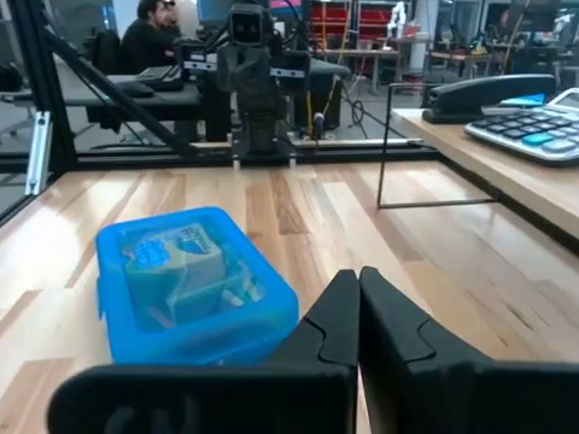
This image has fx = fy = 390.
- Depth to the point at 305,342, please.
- 6.4 centimeters.
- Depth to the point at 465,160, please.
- 33.0 centimeters.
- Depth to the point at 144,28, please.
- 233.2 centimeters.
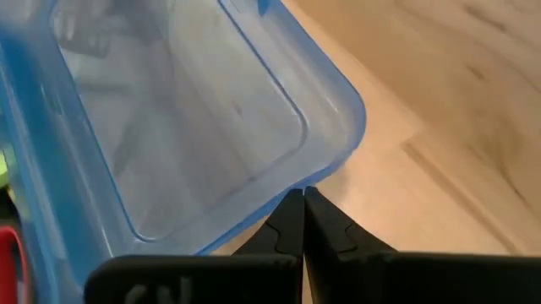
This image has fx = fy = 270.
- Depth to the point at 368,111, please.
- 17.0 centimeters.
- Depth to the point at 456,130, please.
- 15.5 centimeters.
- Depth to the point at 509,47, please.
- 17.2 centimeters.
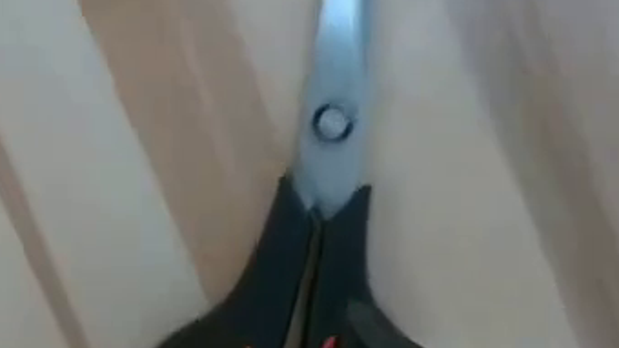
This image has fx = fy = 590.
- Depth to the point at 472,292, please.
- 16.8 centimeters.
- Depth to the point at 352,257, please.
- 15.9 centimeters.
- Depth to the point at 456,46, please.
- 16.6 centimeters.
